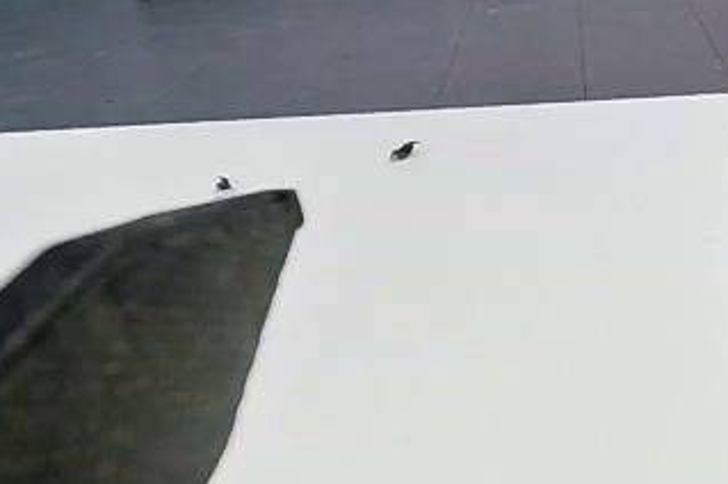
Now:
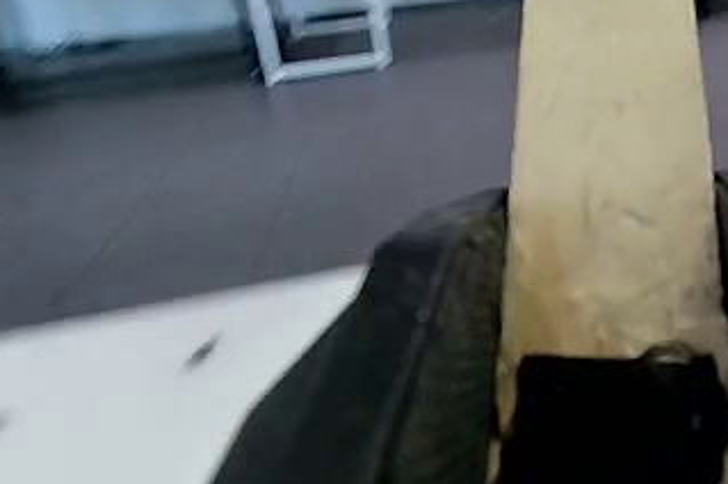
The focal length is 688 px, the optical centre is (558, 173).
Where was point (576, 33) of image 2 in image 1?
moved
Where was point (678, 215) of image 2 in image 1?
moved
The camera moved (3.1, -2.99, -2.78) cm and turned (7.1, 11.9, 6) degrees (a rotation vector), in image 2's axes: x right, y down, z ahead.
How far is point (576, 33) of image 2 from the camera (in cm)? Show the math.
In image 1: it moved, so can't triangulate
Depth by eye: about 10.5 cm
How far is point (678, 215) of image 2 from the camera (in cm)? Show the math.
In image 1: it moved, so can't triangulate
Depth by eye: about 8.7 cm
